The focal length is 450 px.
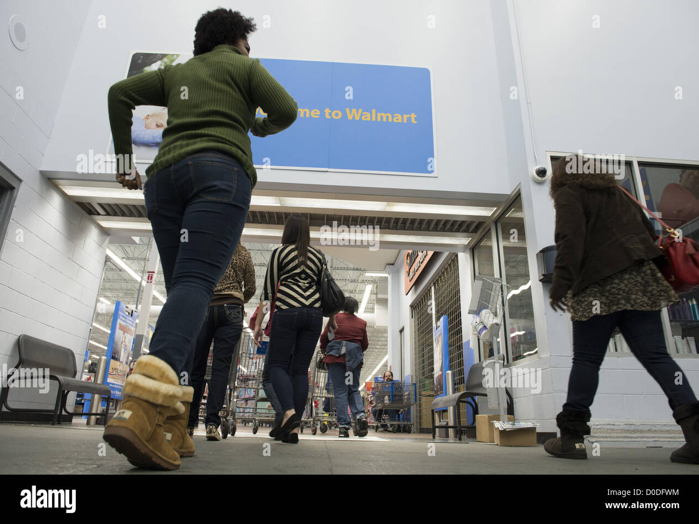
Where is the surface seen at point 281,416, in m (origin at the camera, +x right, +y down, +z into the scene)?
(-0.48, 1.10, 3.18)

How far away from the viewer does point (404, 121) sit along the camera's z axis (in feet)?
19.8

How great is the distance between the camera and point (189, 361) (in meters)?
1.95

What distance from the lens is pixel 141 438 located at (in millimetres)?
1120

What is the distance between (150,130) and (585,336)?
5.53 m

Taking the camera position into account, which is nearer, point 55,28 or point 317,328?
point 317,328

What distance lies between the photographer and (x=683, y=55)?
605cm

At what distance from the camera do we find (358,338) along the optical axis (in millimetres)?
5344

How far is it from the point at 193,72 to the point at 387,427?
31.2 feet

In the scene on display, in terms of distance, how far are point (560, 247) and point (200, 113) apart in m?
1.75

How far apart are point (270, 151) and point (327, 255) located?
753 centimetres

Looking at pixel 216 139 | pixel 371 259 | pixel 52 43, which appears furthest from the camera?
pixel 371 259

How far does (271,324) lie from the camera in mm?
3102

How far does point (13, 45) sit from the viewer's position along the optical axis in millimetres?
4990

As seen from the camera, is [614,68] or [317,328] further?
[614,68]

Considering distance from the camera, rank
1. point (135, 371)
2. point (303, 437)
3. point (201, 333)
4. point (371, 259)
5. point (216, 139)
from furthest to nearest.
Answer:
point (371, 259) > point (303, 437) > point (201, 333) > point (216, 139) > point (135, 371)

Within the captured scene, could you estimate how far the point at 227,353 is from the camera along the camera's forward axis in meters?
3.17

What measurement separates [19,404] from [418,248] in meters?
5.74

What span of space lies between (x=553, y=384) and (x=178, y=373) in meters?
4.04

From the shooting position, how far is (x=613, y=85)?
580 centimetres

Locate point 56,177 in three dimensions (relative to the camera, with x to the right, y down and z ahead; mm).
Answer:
(-3665, -1057, 5580)

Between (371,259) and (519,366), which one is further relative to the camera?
(371,259)

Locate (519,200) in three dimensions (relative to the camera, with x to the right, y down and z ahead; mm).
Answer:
(2124, -770, 5589)
